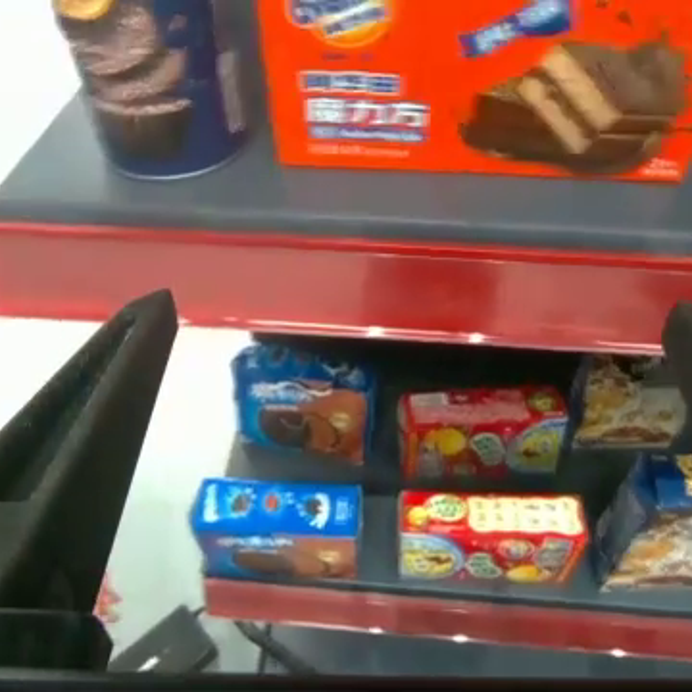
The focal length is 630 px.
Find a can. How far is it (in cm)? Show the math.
Pixel: (152, 49)
Opposite edges: (87, 101), (235, 48)
Size in the image = sqrt((235 - 87)**2 + (101 - 48)**2) = 157 px
Physical size ~ 6.2 cm
Distance = focal length * physical size / size in the image = 630 * 6.2 / 157 = 24.9 cm
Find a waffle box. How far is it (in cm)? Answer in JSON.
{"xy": [516, 87], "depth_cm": 23.4}
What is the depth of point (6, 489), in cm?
8.3
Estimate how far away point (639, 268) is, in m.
0.235
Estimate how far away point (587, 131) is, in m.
0.245
